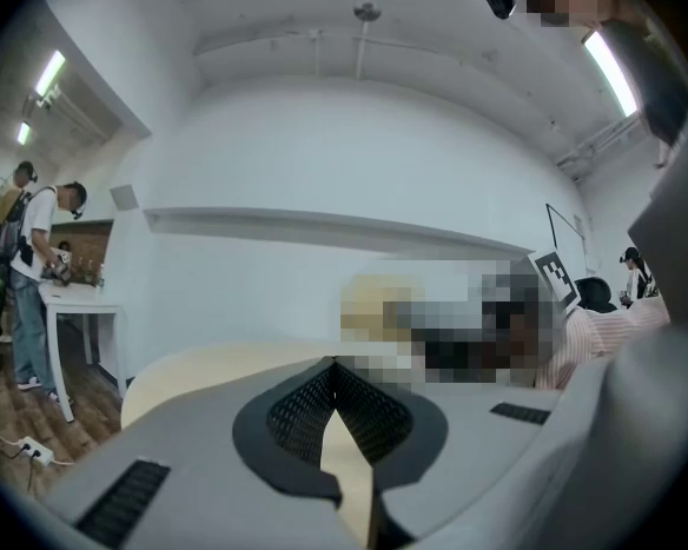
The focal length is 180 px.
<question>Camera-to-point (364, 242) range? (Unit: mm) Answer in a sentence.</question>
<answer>It's roughly 1058 mm from the lens.</answer>
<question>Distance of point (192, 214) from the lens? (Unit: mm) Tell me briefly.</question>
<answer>Roughly 946 mm.</answer>
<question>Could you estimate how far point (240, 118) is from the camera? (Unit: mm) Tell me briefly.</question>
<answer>Around 946 mm.</answer>
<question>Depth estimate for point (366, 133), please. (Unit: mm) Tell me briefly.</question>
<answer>952 mm or so.</answer>
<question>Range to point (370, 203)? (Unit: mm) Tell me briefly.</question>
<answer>Somewhere near 935 mm.</answer>
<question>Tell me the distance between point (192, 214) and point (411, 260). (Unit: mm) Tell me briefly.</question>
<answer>~1492 mm</answer>
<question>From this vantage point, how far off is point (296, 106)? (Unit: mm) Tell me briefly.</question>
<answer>Estimated at 963 mm.</answer>
